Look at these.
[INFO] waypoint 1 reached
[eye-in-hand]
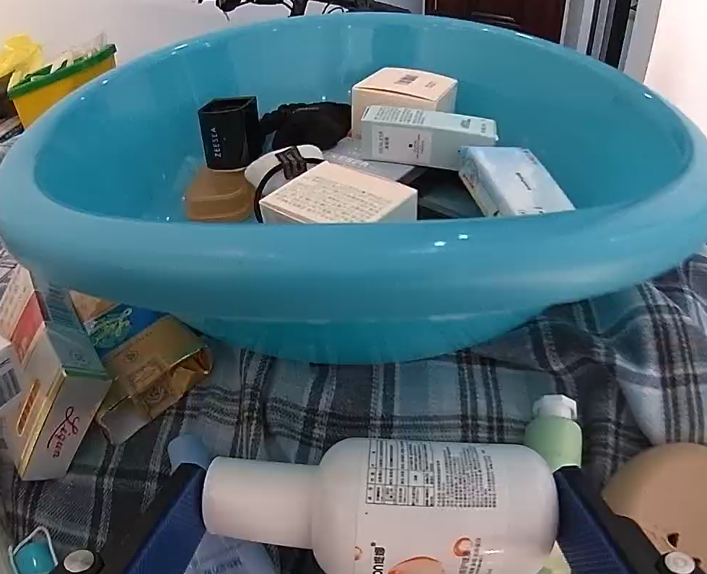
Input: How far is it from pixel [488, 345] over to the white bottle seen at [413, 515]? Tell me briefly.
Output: roughly 10.3 cm
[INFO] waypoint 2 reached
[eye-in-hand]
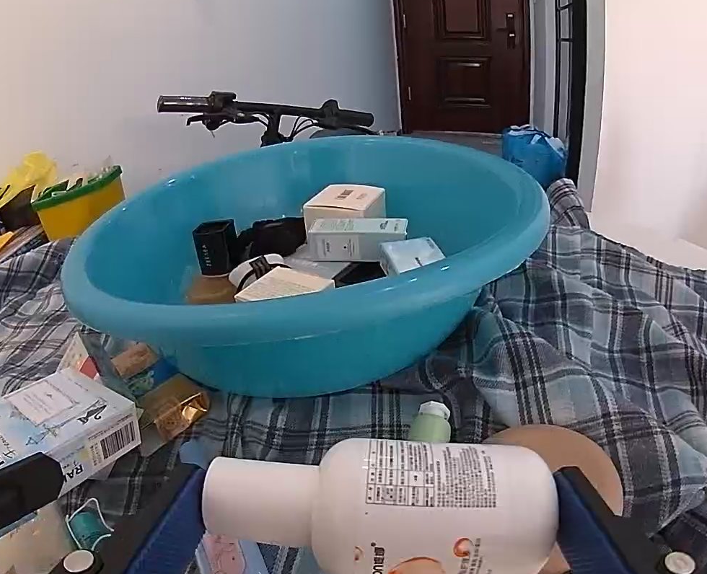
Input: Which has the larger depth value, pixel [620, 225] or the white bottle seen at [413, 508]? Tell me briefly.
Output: pixel [620, 225]
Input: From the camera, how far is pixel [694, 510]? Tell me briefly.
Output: 13.9 cm from the camera.
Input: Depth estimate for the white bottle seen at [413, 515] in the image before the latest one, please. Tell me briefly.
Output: Approximately 8.7 cm.
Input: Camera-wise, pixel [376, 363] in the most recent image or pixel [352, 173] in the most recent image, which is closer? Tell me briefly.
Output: Closer: pixel [376, 363] in the most recent image
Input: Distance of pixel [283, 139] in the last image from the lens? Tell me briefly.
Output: 88.9 cm from the camera.
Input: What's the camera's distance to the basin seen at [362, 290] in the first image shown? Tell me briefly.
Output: Roughly 7.7 cm from the viewpoint.
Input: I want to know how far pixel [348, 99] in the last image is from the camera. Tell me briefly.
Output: Roughly 264.4 cm.
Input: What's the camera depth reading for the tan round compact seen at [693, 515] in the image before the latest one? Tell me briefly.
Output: 10.0 cm or so.
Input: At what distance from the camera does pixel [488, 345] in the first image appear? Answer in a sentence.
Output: It's about 17.6 cm away.
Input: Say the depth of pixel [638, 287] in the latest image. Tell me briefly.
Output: About 32.9 cm.
